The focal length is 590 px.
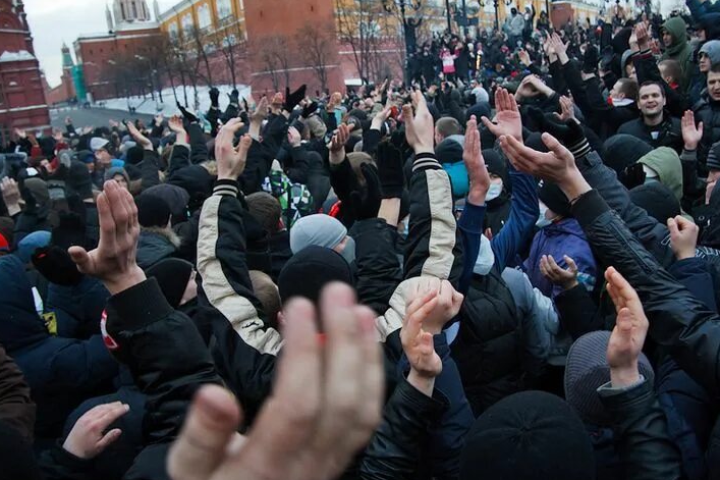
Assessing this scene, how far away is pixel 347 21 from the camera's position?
4660cm

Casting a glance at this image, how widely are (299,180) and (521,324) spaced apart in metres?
4.28

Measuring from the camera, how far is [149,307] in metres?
1.78

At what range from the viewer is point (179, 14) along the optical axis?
3099 inches

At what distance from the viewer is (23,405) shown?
2.15 meters

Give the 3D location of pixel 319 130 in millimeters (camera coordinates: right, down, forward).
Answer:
(-587, -1574, 8613)

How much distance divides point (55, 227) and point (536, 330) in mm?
3081

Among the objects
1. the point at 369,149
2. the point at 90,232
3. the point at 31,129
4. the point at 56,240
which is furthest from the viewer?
the point at 31,129

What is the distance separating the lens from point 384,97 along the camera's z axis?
39.1 ft

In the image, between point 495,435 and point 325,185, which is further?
point 325,185

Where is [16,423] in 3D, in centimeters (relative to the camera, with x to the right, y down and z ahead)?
(-120, 64, 209)

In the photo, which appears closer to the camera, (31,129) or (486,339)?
(486,339)

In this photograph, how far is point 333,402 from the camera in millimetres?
690

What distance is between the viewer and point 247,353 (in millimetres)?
2150

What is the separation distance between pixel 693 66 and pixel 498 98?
6017 mm

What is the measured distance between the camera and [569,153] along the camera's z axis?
204 centimetres

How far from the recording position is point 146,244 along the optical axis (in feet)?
12.5

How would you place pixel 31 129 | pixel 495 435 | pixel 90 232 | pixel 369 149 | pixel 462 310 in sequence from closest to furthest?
pixel 495 435 → pixel 462 310 → pixel 90 232 → pixel 369 149 → pixel 31 129

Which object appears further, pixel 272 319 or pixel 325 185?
pixel 325 185

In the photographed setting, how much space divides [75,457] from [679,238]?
217 cm

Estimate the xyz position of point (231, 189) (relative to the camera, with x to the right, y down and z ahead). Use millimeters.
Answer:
(-554, -220, 2579)

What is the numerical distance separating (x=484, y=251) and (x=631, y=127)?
3642 mm

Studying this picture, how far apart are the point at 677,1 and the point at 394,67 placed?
2035 cm
